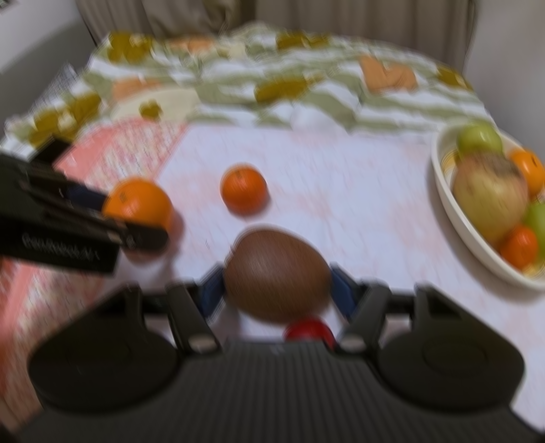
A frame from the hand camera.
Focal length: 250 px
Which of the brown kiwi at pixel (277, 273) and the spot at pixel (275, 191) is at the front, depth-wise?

The brown kiwi at pixel (277, 273)

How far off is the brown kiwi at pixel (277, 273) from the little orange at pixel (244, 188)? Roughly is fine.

Approximately 81 millimeters

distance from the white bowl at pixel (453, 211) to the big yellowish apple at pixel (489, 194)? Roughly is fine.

Approximately 33 millimeters

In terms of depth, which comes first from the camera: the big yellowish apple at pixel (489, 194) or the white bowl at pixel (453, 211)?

The big yellowish apple

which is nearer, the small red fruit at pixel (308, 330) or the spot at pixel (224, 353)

The spot at pixel (224, 353)

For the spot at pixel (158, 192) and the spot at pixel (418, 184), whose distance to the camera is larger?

The spot at pixel (418, 184)

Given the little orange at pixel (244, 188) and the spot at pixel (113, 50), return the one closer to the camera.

The little orange at pixel (244, 188)

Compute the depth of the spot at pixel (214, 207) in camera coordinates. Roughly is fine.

Approximately 207 millimeters

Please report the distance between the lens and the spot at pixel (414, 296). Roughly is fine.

Approximately 80 millimeters

